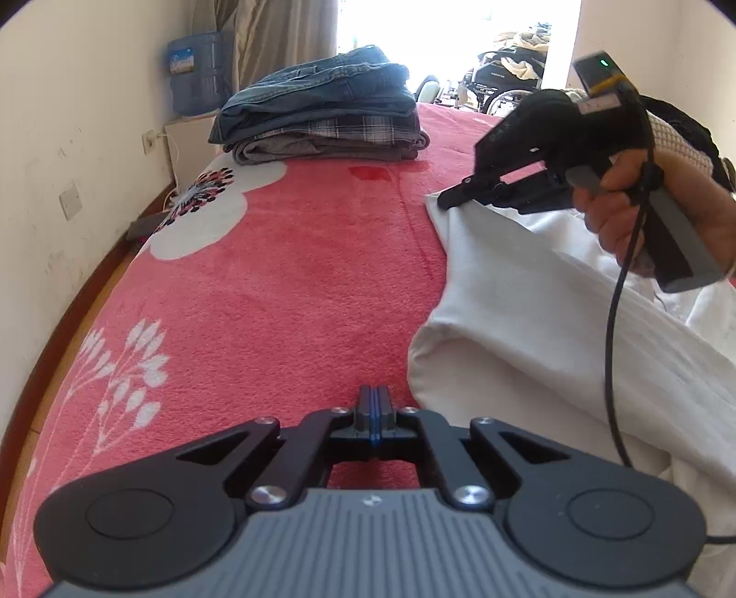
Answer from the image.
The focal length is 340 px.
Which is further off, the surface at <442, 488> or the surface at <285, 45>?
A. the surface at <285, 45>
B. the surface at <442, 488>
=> A
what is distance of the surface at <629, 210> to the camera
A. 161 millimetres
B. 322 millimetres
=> A
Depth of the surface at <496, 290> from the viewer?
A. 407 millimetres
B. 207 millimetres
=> B
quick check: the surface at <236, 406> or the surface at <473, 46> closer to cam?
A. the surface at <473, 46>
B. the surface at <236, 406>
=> B
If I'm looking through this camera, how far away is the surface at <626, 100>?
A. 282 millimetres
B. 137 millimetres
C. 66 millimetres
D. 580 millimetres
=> B
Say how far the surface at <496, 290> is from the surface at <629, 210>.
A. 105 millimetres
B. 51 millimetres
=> A
